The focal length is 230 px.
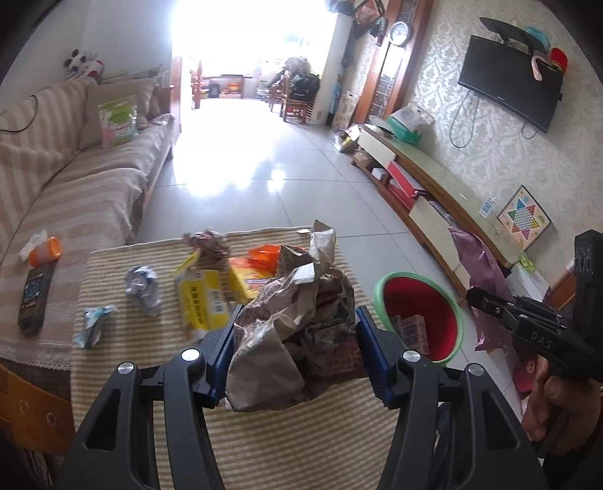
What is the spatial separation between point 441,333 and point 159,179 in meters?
1.692

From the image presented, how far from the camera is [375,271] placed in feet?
3.619

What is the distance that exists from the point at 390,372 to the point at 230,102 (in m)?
4.163

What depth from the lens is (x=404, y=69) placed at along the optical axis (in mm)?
1402

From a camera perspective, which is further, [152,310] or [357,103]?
[357,103]

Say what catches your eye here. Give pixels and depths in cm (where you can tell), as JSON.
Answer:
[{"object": "orange cup", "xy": [47, 251]}, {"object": "silver foil ball", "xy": [143, 287], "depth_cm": 28.4}, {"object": "remote", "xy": [34, 298]}, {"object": "orange wrapper", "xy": [264, 254], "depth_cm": 34.5}, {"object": "crumpled brown paper wad", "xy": [298, 313], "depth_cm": 8.0}, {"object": "striped table", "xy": [264, 434], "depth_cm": 22.6}]

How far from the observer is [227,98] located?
11.057 feet

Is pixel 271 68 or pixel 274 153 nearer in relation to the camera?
pixel 274 153

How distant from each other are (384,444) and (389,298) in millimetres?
378

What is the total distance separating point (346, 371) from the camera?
0.286 feet

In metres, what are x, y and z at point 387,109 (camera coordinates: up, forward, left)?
(1.336, 1.741, -0.797)

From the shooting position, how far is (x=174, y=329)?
11.64 inches

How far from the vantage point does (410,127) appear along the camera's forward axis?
1502mm

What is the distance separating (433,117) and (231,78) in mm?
3643

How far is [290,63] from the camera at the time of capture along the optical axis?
2.307 metres

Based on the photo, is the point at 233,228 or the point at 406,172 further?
the point at 406,172

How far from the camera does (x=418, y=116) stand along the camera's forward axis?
4.897 ft

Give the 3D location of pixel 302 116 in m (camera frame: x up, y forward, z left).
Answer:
(1.795, 2.645, -0.010)
